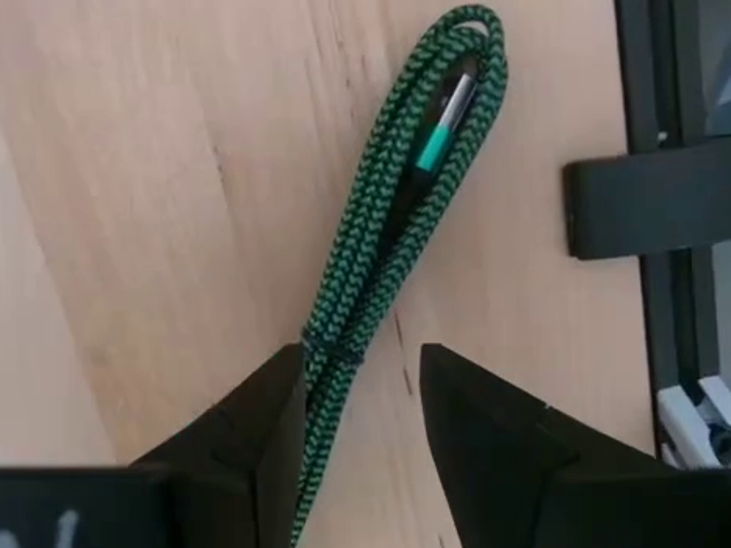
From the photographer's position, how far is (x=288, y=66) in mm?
123

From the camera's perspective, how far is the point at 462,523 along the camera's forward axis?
0.09 meters

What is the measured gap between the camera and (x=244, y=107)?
123 millimetres

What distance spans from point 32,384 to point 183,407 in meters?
0.04

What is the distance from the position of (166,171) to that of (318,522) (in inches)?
4.26

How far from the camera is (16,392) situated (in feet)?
0.41

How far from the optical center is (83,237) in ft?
0.40

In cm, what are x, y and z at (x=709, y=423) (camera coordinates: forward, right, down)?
(15.5, 10.0, 4.4)

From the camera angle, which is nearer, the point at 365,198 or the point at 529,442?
the point at 529,442

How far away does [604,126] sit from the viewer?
0.14 m

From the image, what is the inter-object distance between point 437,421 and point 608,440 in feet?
0.11

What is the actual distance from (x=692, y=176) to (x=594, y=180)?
0.03 m

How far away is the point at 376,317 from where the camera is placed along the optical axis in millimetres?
127

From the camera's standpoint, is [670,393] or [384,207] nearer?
[384,207]

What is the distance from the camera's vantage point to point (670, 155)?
5.42 inches

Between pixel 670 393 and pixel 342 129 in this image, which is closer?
pixel 342 129

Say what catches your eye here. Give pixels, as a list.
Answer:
- green braided USB cable [403,199]

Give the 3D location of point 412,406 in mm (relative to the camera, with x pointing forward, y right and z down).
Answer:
(147, 13, 38)
